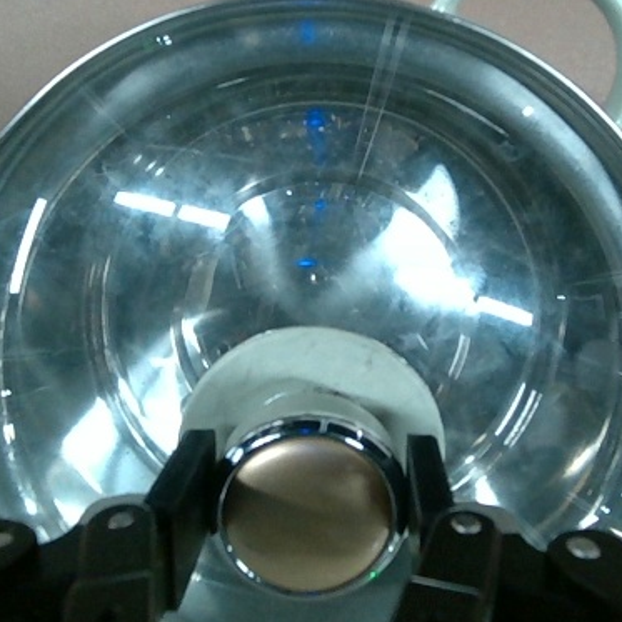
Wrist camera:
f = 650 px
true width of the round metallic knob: 1.5 inches
